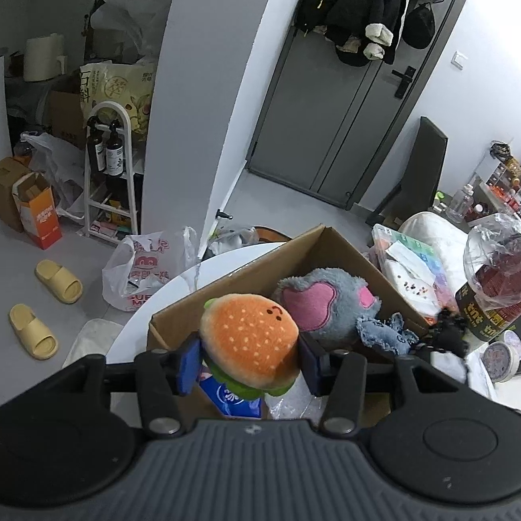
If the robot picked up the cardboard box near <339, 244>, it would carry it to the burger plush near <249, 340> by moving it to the left in the frame.
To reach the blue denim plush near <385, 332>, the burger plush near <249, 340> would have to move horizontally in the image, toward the right.
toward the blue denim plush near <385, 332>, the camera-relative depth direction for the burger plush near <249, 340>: farther
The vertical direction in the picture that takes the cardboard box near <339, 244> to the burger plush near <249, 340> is down.
